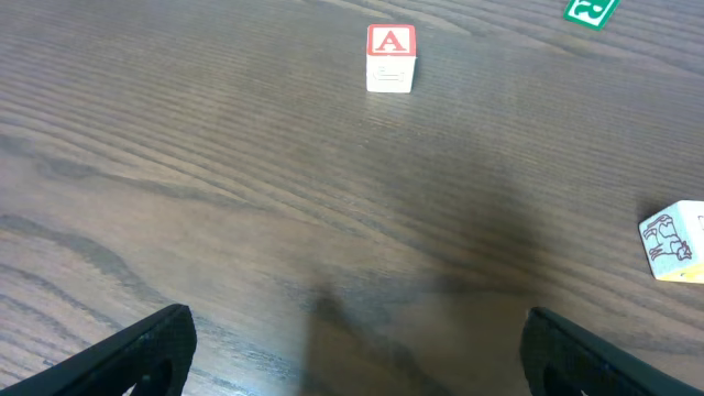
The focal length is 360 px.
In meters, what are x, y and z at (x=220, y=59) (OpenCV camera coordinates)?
(-0.098, -0.102, 0.260)

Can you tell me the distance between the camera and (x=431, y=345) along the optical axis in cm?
16.9

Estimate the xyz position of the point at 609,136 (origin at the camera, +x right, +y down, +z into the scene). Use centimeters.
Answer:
(15.9, -3.8, 22.0)

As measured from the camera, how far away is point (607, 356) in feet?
0.217

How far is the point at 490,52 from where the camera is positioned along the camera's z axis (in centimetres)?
25.7

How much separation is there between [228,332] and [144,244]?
71 millimetres

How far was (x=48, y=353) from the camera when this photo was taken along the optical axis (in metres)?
0.171

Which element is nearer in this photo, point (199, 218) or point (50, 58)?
point (199, 218)

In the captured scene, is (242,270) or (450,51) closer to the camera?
(242,270)

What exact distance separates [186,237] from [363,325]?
10.8 centimetres

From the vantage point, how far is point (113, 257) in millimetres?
192

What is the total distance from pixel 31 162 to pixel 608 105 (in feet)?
1.221

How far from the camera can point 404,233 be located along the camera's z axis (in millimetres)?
195

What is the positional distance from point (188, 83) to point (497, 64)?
0.219 m

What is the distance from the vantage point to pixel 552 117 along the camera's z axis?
22.9cm

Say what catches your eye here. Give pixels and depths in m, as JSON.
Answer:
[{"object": "picture block", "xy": [672, 242], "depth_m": 0.168}]

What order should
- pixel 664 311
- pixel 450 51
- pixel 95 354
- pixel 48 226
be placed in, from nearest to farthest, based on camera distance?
pixel 95 354
pixel 664 311
pixel 48 226
pixel 450 51

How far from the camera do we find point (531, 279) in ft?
0.595
